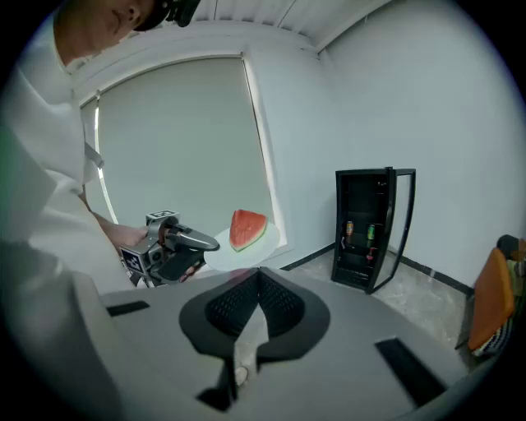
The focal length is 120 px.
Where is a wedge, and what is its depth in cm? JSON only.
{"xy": [247, 228], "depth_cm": 22.6}
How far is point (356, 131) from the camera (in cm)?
117.3
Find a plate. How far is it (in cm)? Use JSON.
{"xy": [261, 244], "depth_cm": 21.3}
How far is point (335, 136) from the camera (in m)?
1.228
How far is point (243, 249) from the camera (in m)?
0.216
